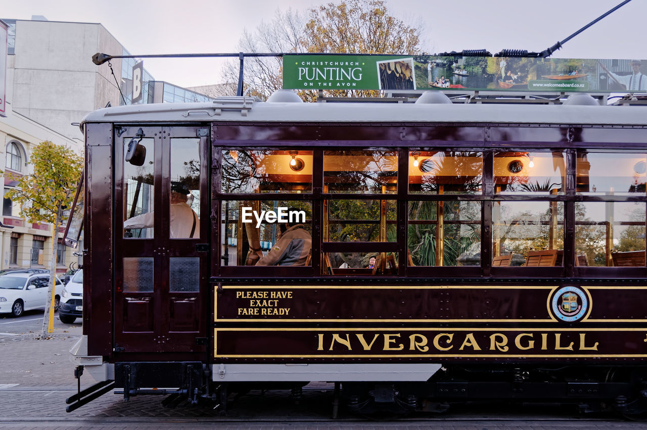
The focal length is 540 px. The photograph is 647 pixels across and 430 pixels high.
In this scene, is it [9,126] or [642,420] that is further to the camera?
[9,126]

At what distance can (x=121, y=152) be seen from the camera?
5562 millimetres

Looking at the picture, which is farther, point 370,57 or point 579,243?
point 370,57

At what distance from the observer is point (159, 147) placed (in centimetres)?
557

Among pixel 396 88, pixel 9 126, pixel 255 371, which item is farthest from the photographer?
pixel 9 126

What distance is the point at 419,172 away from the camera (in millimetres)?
5523

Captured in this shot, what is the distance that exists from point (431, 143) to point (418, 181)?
1.38 feet

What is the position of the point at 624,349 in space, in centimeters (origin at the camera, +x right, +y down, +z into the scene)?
(303, 136, 543)

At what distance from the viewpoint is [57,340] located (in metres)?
12.1

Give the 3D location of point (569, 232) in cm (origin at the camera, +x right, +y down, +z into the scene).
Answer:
(248, 17, 545)

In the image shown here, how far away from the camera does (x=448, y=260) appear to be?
5.45m

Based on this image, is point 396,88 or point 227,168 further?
point 396,88

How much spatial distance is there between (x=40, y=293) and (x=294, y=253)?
1602 cm

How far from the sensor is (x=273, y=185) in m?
5.43

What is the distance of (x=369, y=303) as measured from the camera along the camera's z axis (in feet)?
17.6

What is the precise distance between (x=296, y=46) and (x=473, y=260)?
15.4m

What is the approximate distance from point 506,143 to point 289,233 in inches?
94.6

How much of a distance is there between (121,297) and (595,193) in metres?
4.91

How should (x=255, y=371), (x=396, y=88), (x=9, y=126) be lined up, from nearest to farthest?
(x=255, y=371)
(x=396, y=88)
(x=9, y=126)

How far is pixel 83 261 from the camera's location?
17.9ft

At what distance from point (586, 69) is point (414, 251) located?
3.59 metres

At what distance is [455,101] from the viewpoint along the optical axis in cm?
627

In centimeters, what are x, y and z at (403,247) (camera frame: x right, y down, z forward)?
(80, 32, 541)
